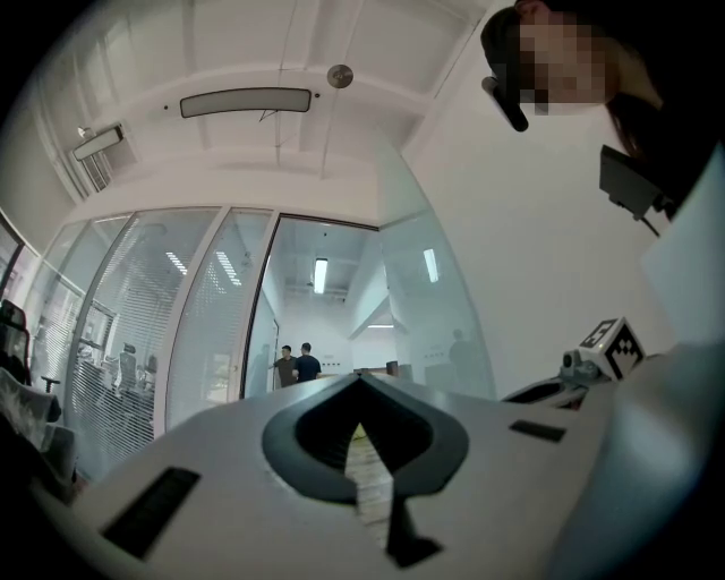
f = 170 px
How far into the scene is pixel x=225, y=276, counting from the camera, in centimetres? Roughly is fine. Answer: 91 centimetres.
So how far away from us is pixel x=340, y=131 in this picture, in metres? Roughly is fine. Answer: 1.75 metres.
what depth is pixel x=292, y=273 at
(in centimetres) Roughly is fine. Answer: 409 centimetres.
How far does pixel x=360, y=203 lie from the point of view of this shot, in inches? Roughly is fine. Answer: 62 inches.
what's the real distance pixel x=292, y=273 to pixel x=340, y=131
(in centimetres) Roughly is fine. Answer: 321 centimetres.
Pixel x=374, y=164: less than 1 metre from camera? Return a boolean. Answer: False
